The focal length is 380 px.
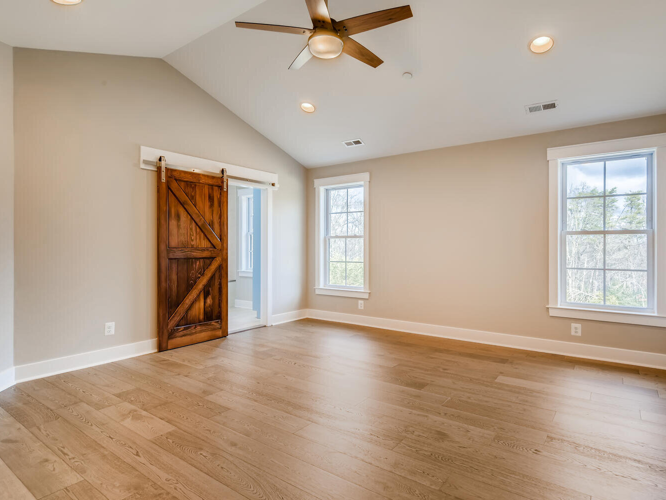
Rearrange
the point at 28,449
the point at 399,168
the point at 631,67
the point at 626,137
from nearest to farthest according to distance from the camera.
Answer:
the point at 28,449, the point at 631,67, the point at 626,137, the point at 399,168

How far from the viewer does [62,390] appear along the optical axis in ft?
10.2

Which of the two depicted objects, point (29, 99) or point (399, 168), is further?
point (399, 168)

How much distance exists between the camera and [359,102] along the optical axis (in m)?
4.32

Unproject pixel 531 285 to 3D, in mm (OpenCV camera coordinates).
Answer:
(2268, 402, 4256)

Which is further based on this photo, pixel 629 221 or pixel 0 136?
pixel 629 221

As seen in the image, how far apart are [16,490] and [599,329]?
474 cm

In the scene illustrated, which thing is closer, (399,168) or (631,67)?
(631,67)

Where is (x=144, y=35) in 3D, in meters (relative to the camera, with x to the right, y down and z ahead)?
(-1.73, -1.97, 3.49)

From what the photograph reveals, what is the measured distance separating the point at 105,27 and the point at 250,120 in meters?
2.13

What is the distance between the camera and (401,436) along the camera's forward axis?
2.32 meters

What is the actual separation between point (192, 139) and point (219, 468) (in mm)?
3774

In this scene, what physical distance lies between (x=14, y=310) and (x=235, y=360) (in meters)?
1.93

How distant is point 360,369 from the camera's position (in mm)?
3624

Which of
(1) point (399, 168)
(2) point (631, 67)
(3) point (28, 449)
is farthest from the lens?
(1) point (399, 168)

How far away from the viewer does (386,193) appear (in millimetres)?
5440

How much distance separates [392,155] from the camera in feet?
17.6

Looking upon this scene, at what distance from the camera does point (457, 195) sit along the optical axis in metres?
4.79

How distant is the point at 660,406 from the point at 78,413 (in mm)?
4191

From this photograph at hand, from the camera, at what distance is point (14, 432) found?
2411 millimetres

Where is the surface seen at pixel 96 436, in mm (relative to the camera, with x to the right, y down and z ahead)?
(-1451, 1144, 2348)

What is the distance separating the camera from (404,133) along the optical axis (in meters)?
4.76

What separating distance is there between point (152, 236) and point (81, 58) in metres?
1.83
